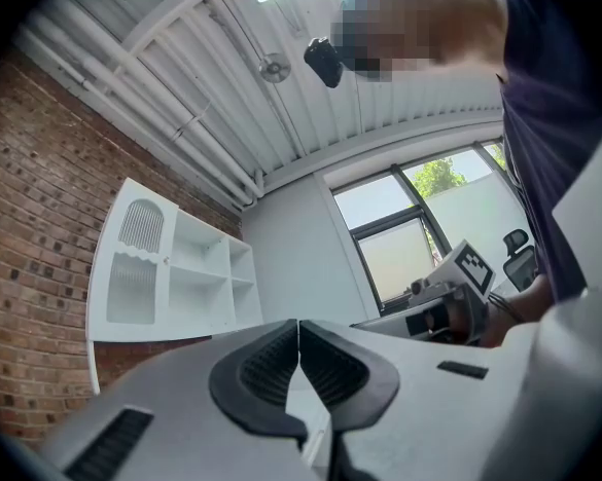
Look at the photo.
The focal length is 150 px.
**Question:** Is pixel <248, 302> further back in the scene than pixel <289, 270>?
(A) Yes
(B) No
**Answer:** (B) No

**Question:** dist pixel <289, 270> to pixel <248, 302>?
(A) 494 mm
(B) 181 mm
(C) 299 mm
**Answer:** (A) 494 mm

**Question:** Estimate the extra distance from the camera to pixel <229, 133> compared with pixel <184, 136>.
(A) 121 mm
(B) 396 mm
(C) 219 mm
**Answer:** (B) 396 mm

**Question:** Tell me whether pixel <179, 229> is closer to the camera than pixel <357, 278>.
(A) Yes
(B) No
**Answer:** (A) Yes

